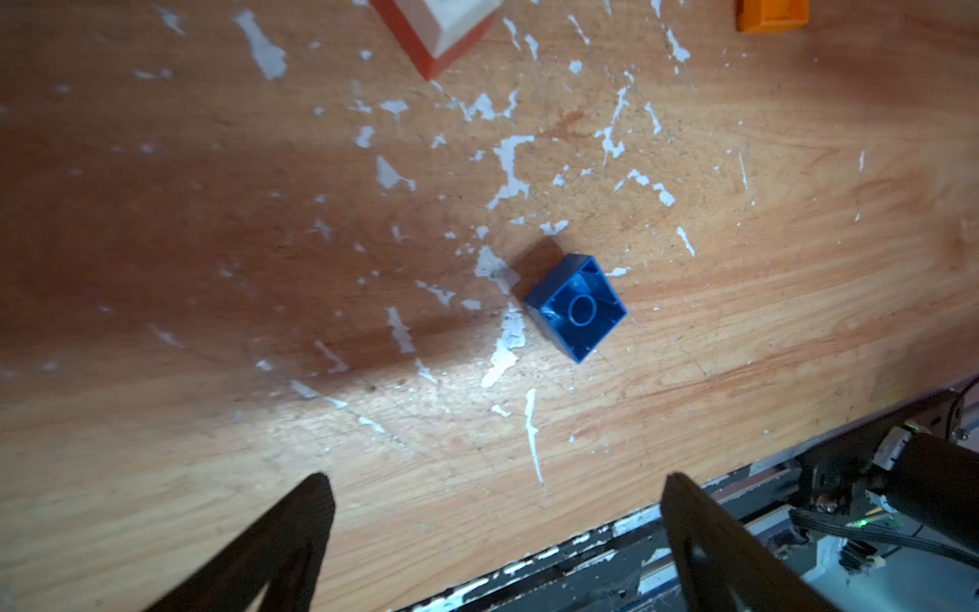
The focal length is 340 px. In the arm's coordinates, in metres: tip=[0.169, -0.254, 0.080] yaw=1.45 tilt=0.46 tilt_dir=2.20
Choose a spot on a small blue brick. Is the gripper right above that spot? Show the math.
Small blue brick: at (576, 309)
Going straight down, the gripper lands at: (446, 393)
Gap right in the picture ≈ 0.055 m
Gap up in the picture ≈ 0.036 m
Picture right, in the arm's axes = (cos(yaw), sin(yaw)) = (cos(1.45), sin(1.45)) = (0.121, 0.993)
Picture up, in the arm's axes = (-sin(yaw), cos(yaw)) = (-0.993, 0.121)
Move = gap right × picture right + gap up × picture up = 0.055 × (0.121, 0.993) + 0.036 × (-0.993, 0.121) = (-0.029, 0.059) m
Target = tip + move = (0.169, -0.254) + (-0.029, 0.059) = (0.140, -0.195) m
Length of the move = √((-0.029)² + 0.059²) = 0.066 m
Lined up (within 0.02 m)? 0.066 ≥ 0.02, so no
